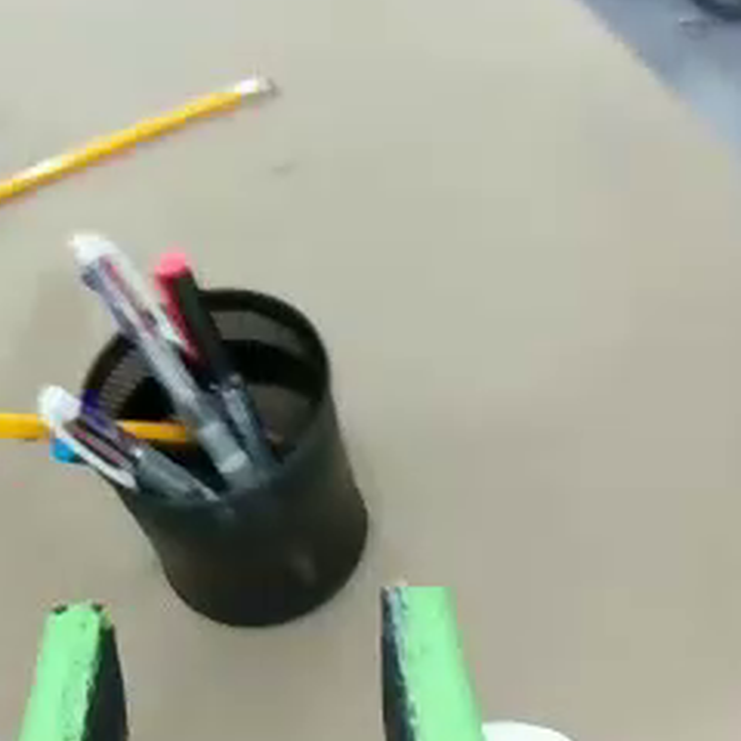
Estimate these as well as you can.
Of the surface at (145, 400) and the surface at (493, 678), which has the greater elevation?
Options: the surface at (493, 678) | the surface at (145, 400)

the surface at (145, 400)

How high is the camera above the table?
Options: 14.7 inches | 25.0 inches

14.7 inches

